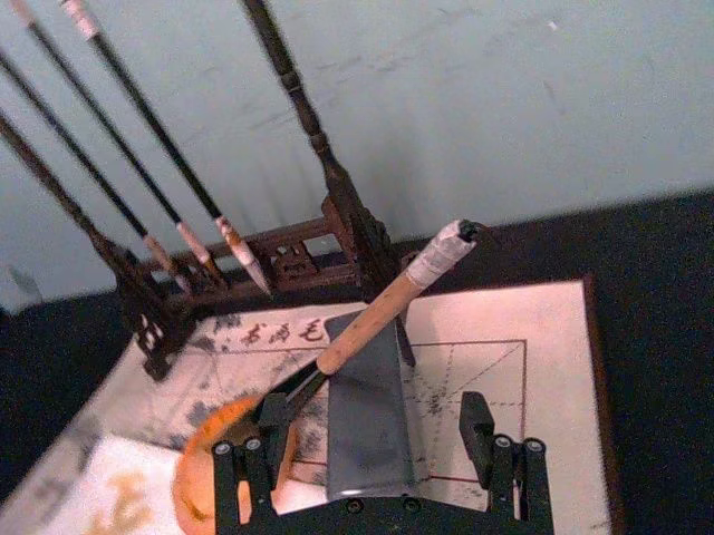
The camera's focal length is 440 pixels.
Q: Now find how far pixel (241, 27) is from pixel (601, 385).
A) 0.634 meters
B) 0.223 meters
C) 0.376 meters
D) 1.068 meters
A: C
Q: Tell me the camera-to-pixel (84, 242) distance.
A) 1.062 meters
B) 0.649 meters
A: B
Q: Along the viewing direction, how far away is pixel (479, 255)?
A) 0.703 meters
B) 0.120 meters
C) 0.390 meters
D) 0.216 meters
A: C
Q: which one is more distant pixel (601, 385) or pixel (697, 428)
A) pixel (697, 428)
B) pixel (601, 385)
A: B
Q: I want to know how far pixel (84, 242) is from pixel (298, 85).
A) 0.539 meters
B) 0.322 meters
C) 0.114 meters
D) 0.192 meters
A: A
